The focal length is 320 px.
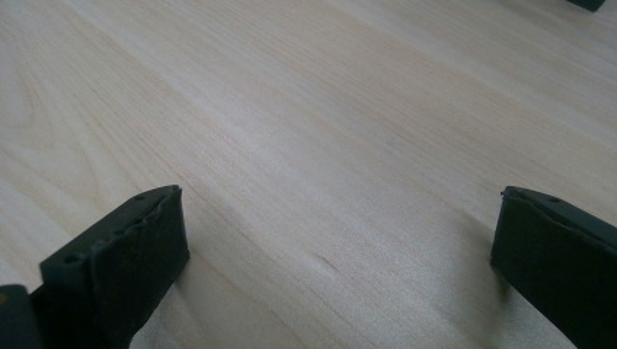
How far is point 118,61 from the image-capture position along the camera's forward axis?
0.440 ft

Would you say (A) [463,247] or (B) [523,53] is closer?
(A) [463,247]

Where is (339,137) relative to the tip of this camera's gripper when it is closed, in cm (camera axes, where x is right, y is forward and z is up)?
(0.3, 0.5, 2.0)

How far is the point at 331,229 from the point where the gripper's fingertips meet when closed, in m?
0.015

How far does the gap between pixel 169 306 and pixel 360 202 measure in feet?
0.217

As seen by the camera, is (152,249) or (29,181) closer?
(152,249)

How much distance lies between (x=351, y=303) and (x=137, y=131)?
3.83 inches

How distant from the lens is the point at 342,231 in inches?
3.98

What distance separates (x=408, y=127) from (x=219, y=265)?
82mm

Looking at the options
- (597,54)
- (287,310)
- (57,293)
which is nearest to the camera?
(57,293)

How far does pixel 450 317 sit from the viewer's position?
0.090 meters

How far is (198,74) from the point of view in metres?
0.131

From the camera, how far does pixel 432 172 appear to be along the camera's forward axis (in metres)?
0.110

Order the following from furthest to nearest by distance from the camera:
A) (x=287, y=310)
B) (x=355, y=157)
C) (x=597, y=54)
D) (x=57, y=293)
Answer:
1. (x=597, y=54)
2. (x=355, y=157)
3. (x=287, y=310)
4. (x=57, y=293)

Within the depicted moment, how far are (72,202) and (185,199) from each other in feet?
0.126

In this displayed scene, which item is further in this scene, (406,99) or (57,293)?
(406,99)

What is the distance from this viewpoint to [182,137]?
0.117 meters

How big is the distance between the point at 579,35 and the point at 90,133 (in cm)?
20.9

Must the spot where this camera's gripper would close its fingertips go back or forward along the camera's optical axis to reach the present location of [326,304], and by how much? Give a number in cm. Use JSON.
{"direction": "back", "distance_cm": 2.1}

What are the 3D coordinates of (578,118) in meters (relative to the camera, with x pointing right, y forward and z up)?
(0.104, 0.120, 0.021)

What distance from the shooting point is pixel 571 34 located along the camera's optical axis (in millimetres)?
141

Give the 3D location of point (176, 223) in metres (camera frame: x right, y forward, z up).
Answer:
(-0.033, 0.078, -0.012)

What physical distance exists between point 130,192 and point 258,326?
0.062 metres

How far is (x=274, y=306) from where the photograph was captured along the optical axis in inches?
3.61

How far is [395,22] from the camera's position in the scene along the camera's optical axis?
144mm

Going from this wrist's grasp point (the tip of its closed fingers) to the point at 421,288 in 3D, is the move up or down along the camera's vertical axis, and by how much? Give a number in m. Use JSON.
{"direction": "down", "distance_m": 0.027}

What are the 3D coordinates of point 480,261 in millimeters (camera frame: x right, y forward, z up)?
(53, 97, -27)
